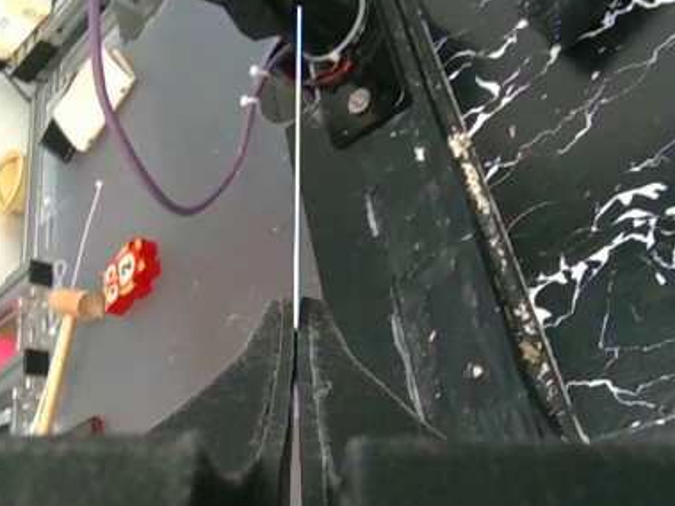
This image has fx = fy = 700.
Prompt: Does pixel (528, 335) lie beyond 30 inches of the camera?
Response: No.

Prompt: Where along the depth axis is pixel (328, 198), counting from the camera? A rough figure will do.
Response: 20 inches.

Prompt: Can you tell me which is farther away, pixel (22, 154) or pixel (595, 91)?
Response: Pixel (22, 154).

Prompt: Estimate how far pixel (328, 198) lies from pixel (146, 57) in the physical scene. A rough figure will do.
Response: 15 inches.

